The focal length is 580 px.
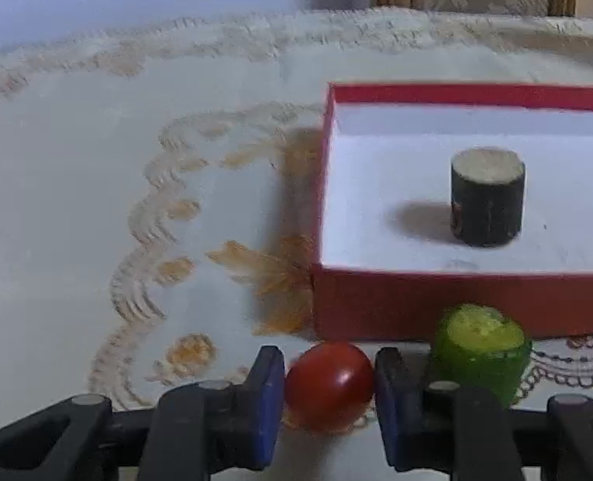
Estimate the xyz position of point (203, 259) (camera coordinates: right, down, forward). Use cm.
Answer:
(-4.1, 0.8, 25.5)

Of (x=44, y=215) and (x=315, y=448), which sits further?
(x=44, y=215)

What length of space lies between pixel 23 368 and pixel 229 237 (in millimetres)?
112

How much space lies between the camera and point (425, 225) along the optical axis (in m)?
0.27

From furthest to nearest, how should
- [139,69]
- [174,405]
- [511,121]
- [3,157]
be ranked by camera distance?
[139,69] → [3,157] → [511,121] → [174,405]

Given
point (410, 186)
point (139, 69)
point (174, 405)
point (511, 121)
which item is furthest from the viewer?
point (139, 69)

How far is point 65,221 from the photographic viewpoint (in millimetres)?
294

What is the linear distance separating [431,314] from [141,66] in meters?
0.41

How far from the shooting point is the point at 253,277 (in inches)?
9.54

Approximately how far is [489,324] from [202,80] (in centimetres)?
35.5

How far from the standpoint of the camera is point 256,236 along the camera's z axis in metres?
0.27

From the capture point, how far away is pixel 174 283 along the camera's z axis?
0.24 meters

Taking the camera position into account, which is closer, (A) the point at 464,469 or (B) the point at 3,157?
(A) the point at 464,469

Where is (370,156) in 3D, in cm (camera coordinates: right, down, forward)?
(4.2, -4.9, 32.8)

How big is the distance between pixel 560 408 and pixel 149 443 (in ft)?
0.23

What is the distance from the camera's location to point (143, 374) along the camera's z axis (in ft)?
0.66

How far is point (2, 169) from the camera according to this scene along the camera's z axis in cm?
35.4

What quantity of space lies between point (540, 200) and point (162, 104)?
28.1 cm

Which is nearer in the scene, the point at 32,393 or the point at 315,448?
the point at 315,448

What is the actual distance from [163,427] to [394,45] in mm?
501

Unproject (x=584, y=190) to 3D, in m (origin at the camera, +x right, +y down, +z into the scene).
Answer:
(0.155, -0.026, 0.285)

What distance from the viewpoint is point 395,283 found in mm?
193

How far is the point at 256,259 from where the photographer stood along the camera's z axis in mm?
252
